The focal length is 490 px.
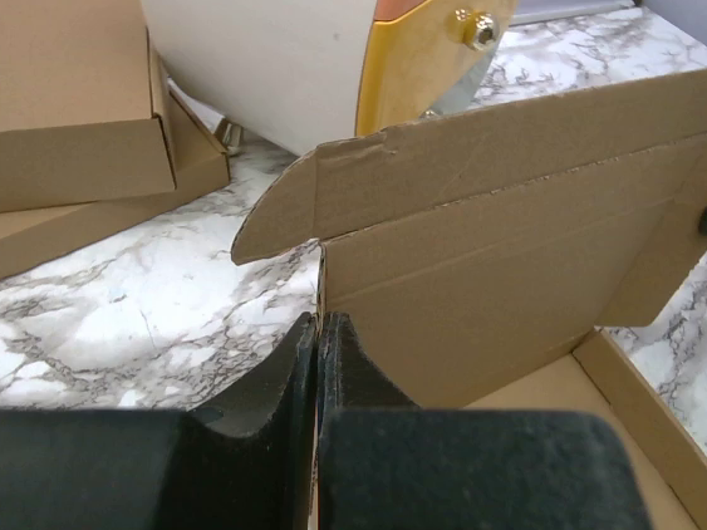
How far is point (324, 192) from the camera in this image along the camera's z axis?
0.432 ft

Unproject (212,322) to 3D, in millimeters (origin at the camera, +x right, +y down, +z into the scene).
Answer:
(-91, 37, 317)

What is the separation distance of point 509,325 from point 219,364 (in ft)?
0.562

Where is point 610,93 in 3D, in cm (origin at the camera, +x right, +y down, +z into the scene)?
(8.8, -5.8, 16.7)

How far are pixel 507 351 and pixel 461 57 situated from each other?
19.3 centimetres

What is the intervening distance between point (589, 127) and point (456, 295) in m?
0.078

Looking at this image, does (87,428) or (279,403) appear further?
(279,403)

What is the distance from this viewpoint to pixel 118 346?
0.299m

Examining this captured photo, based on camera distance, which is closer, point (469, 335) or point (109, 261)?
point (469, 335)

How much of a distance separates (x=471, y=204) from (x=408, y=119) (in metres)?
0.151

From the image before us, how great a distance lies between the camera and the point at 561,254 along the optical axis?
220 millimetres

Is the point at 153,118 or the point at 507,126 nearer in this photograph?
the point at 507,126

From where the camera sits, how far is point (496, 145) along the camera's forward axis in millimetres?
153

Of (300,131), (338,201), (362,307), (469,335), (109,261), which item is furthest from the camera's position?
(109,261)

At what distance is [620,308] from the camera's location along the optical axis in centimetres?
29.0

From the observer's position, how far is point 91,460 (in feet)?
0.104

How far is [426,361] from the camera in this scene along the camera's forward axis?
0.729ft

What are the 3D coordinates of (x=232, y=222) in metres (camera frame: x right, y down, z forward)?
(-0.090, -0.032, 0.368)

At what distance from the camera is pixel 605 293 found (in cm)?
27.8

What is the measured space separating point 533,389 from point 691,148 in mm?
162

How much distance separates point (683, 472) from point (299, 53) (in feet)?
1.000

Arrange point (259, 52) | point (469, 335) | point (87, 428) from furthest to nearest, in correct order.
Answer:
point (259, 52) → point (469, 335) → point (87, 428)

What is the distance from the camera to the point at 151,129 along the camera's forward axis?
29.1 cm
